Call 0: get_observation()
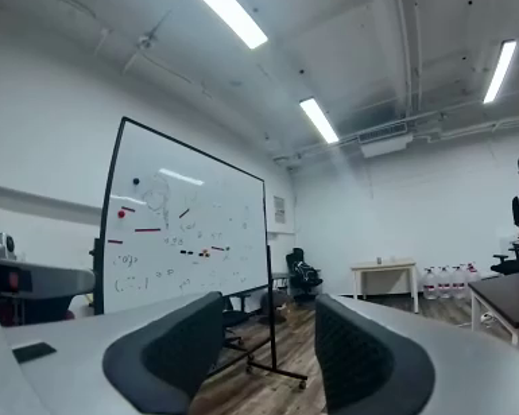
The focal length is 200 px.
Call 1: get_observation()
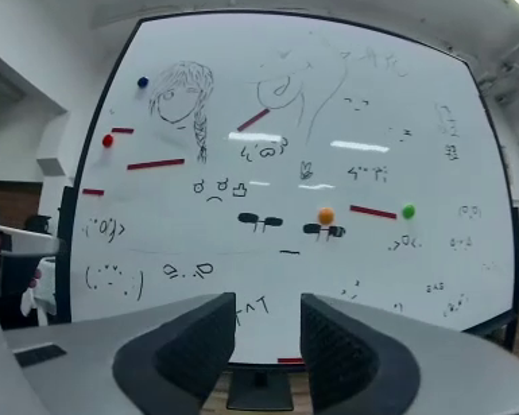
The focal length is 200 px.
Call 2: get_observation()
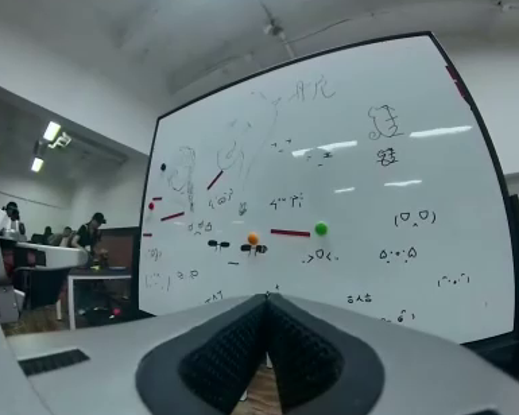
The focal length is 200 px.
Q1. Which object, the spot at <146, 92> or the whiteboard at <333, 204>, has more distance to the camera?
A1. The spot at <146, 92>

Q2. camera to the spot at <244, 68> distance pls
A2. 7.2ft

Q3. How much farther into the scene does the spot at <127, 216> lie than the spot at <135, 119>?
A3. 2.4ft

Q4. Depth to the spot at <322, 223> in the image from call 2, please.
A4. 1.6ft

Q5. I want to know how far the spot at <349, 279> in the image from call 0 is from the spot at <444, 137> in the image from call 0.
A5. 11.2ft

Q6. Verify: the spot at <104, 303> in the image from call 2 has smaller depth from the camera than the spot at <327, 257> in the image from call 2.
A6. Nope

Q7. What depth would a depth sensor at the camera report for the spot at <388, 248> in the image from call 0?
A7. 11.8ft

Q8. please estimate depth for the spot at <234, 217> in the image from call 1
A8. 1.2ft

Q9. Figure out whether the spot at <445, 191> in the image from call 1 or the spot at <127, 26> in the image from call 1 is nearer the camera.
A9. The spot at <445, 191> in the image from call 1

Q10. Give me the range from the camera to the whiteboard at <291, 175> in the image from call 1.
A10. 1.3ft

